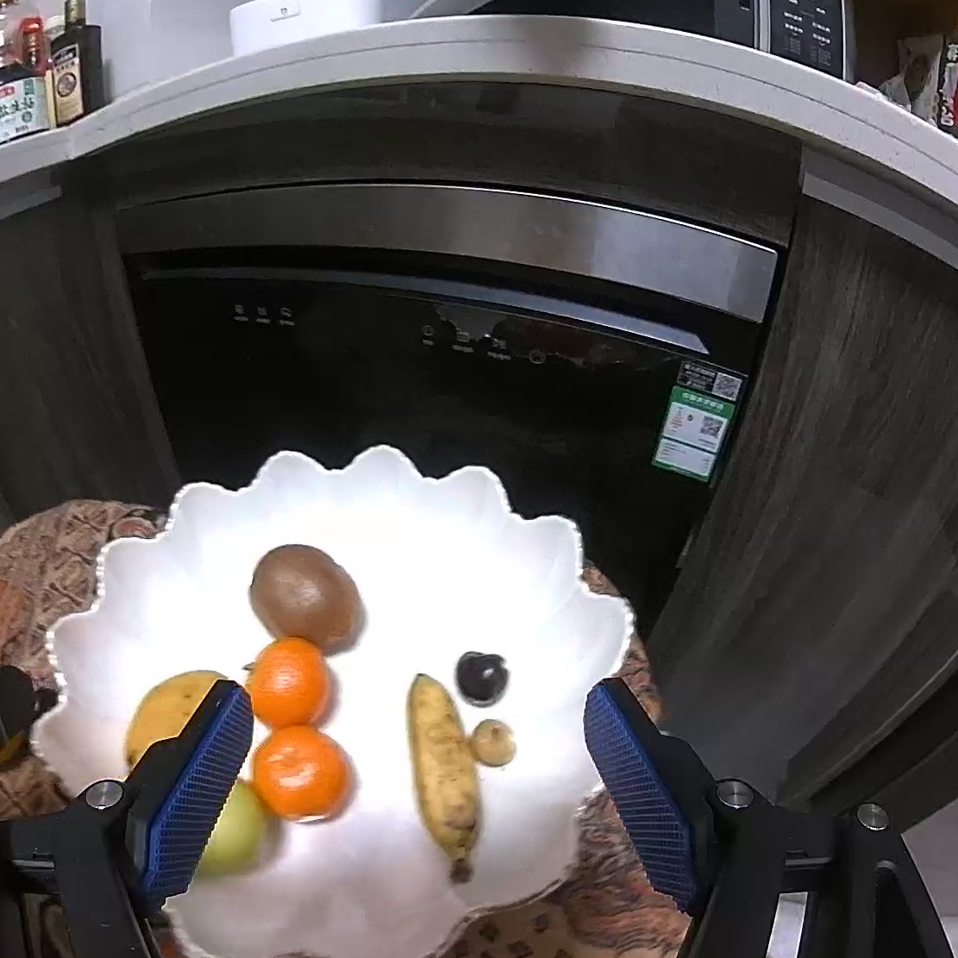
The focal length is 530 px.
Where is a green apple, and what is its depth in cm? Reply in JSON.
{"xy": [234, 845], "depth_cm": 18.3}
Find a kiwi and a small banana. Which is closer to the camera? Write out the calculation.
Kiwi: at (306, 596), depth ≈ 26.8 cm
Small banana: at (445, 771), depth ≈ 21.8 cm
Compare the depths: 21.8 < 26.8
Closer: small banana
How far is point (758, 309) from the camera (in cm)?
25.1
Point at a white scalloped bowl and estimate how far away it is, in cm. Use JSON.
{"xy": [450, 572], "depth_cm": 31.4}
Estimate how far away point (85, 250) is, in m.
0.44
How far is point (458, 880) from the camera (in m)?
0.18
